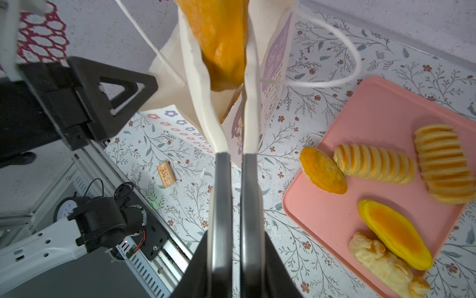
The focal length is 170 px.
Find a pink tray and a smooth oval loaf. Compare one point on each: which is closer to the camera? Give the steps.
Pink tray: pixel (384, 112), depth ≈ 38.7 cm
Smooth oval loaf: pixel (323, 173), depth ≈ 33.1 cm
Comparison: 33.1 < 38.7
Answer: smooth oval loaf
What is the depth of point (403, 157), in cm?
32.5
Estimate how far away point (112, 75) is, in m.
0.159
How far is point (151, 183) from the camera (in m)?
0.461
